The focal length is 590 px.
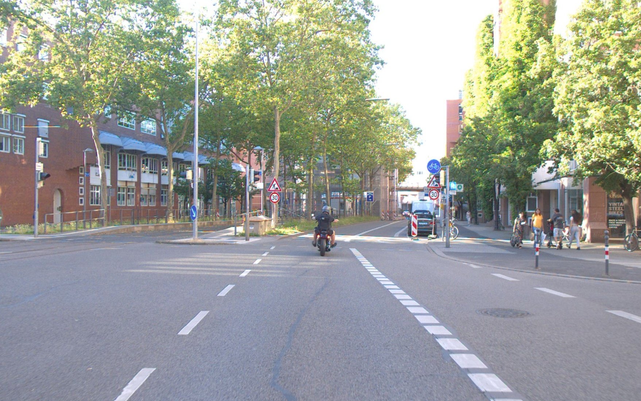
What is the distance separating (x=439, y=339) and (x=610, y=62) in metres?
19.6

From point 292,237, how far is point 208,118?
2668 cm

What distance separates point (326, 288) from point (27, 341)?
556 centimetres

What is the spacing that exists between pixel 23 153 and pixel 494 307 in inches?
2043

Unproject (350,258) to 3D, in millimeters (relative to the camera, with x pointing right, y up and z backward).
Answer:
(900, -1691, -18030)

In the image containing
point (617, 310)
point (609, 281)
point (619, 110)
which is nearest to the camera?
point (617, 310)

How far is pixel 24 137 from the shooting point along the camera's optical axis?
51.7m

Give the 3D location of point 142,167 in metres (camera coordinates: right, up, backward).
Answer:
(-21.92, 3.86, -72.82)

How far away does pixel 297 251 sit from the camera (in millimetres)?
20770

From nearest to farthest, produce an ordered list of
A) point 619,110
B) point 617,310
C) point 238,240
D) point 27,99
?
point 617,310, point 619,110, point 238,240, point 27,99

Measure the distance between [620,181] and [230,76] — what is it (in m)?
20.5

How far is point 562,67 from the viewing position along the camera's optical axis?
25424mm

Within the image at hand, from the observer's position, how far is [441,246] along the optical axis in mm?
24911

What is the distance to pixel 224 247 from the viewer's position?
72.0 feet

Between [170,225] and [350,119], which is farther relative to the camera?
[350,119]

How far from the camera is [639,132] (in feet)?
61.8

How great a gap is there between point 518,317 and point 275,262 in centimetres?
913

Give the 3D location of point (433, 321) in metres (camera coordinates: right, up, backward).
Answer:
(1.48, -1.51, -7.71)

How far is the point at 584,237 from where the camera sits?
29.2 meters

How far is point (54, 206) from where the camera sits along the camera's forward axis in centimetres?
5580

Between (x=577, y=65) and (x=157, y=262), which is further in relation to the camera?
(x=577, y=65)

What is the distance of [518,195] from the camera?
33.3m

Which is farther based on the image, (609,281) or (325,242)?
(325,242)
